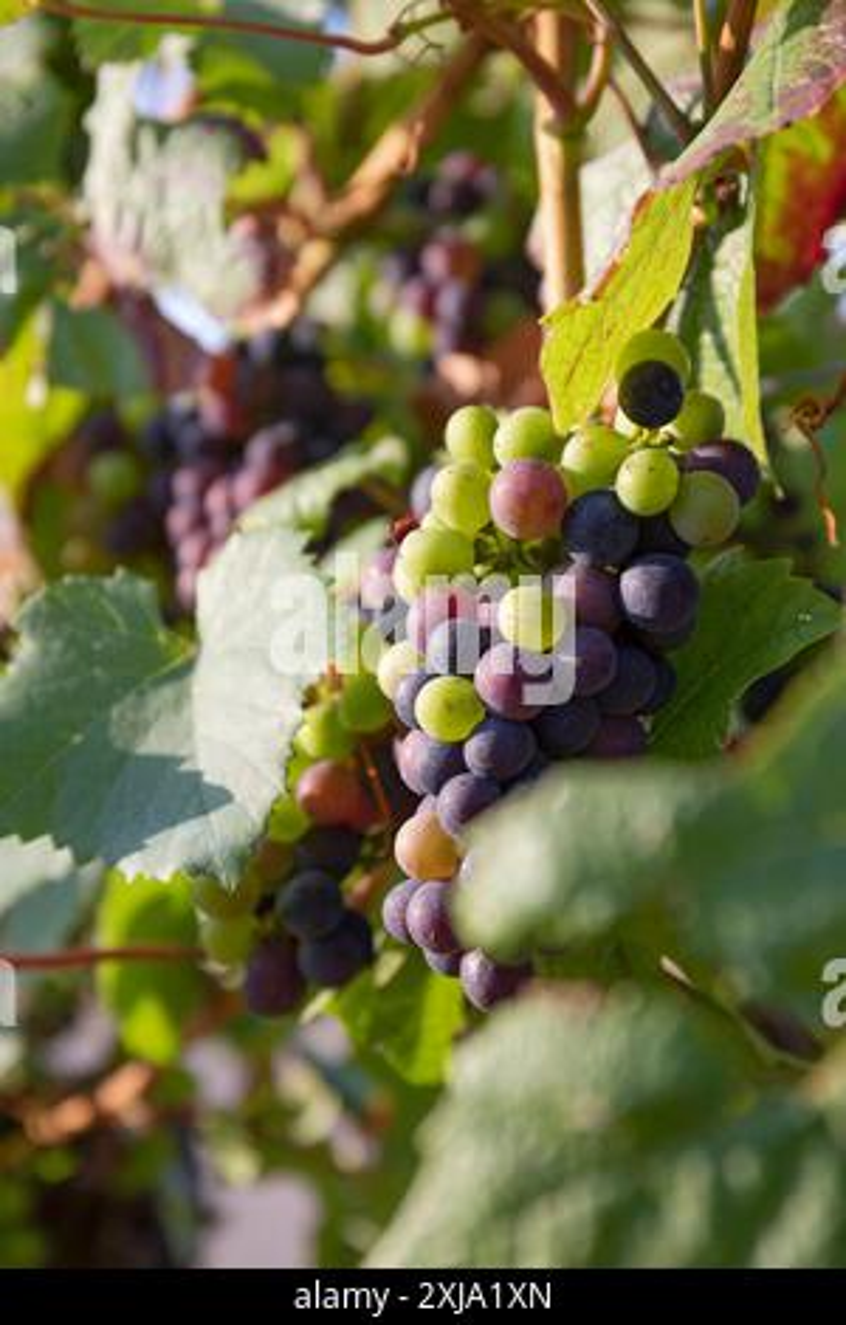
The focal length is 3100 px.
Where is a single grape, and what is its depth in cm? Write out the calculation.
Location: (658, 593)
Opposite edges: (633, 562), (689, 624)
Size in pixels = sqrt((689 - 633)**2 + (624 - 562)**2) = 84 px
True size ~ 1.6 cm
Depth = focal length * true size / size in pixels = 3100 * 1.6 / 84 = 59.0 cm
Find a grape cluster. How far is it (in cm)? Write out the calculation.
Location: (542, 613)
Opposite edges: (390, 934), (672, 336)
Size in pixels = sqrt((672 - 390)**2 + (934 - 336)**2) = 661 px
True size ~ 12.8 cm
Depth = focal length * true size / size in pixels = 3100 * 12.8 / 661 = 60.0 cm
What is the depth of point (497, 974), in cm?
58.7
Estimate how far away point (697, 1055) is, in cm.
45.5
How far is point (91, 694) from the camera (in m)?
0.693
